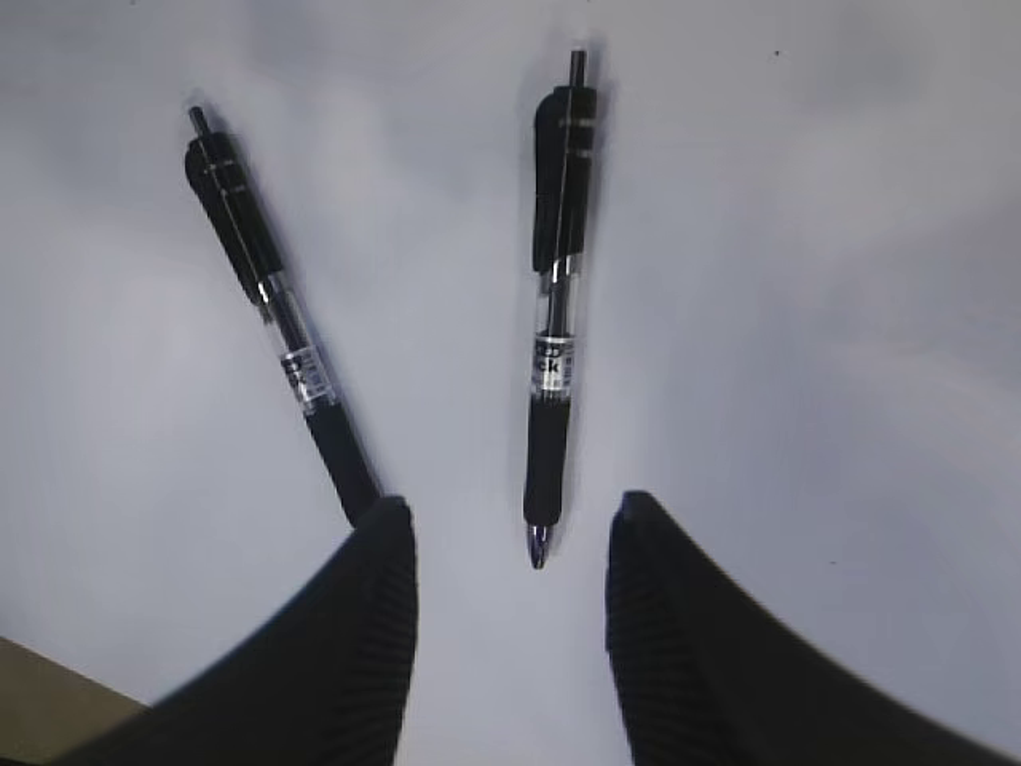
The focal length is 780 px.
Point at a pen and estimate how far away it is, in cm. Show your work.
Position in the image: (565, 115)
Edge pixels: (540, 567), (566, 84)
Apparent span = √((566 - 540)² + (567 - 84)²) = 484 px
True span ≈ 13.9 cm
Depth = focal length · true span / apparent span = 780 · 13.9 / 484 = 22.4 cm
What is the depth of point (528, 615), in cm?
25.1
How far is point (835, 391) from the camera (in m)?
0.215
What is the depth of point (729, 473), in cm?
22.7
